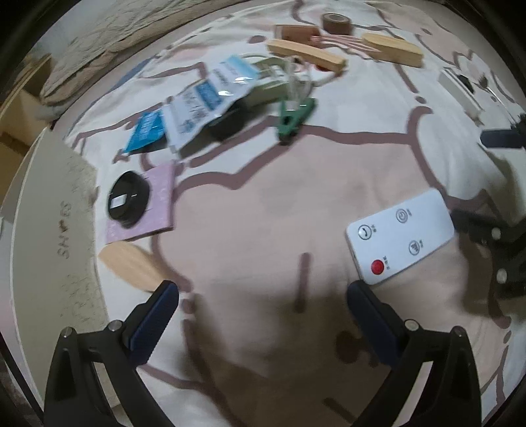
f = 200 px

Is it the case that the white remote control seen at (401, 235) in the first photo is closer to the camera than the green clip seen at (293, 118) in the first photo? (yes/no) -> Yes
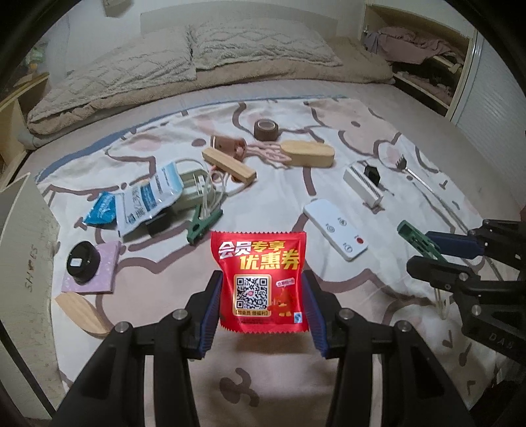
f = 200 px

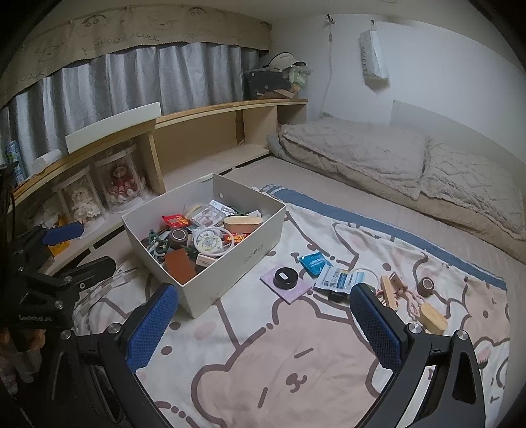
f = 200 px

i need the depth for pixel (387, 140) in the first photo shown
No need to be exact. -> 12 cm
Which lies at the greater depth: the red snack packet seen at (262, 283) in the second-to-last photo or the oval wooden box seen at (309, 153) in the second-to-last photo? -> The oval wooden box
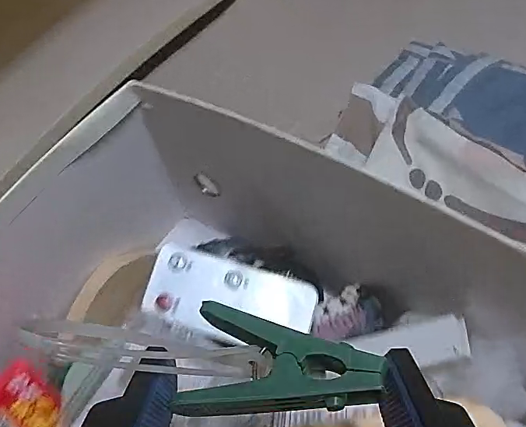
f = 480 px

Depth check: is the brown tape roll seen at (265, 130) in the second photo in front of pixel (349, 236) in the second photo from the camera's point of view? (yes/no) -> No
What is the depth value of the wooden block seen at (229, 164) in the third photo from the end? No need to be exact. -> 26 cm
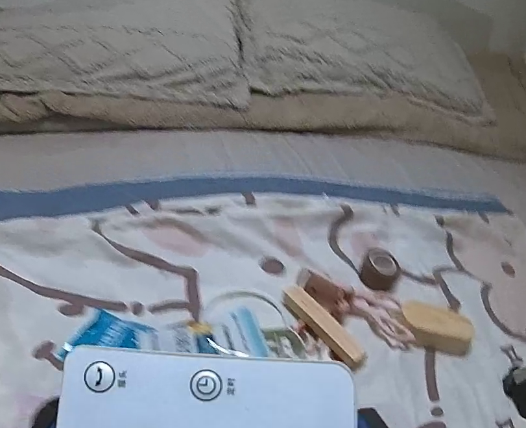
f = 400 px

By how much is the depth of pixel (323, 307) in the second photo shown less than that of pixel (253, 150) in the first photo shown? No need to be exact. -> 6 cm
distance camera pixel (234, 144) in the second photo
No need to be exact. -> 27 cm
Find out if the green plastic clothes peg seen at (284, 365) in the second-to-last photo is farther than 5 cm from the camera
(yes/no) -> Yes
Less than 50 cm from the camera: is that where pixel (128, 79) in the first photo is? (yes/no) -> Yes
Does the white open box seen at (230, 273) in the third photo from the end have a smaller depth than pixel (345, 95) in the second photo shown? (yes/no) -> Yes
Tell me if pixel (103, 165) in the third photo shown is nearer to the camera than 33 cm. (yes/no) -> No
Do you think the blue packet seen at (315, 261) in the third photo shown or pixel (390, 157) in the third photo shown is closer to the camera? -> The blue packet seen at (315, 261) in the third photo shown
